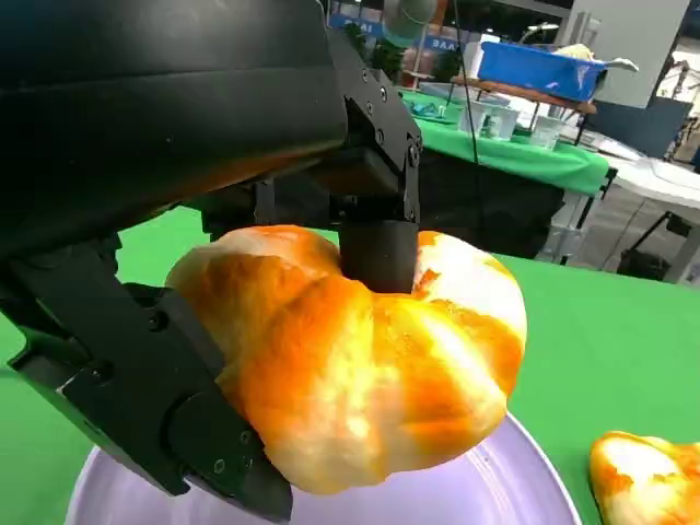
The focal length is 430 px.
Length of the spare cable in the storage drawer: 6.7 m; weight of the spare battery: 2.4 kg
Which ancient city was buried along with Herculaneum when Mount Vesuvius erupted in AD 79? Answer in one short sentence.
The city of Pompeii was buried in that eruption.
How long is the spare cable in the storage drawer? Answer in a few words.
6.7 m
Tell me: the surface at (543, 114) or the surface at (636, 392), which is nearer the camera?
the surface at (636, 392)
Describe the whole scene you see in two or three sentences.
A black gripper is holding a golden-brown bread roll above a light purple plate on a green surface, with part of another piece at the right edge. In the background there is another green-covered table with clear plastic cups and a blue bin on a raised wooden stand.
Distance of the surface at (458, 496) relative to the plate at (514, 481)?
3 cm
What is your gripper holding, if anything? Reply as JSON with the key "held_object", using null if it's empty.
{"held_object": "bread"}
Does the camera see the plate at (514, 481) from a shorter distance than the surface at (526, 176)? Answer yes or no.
yes
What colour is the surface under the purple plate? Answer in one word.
Green
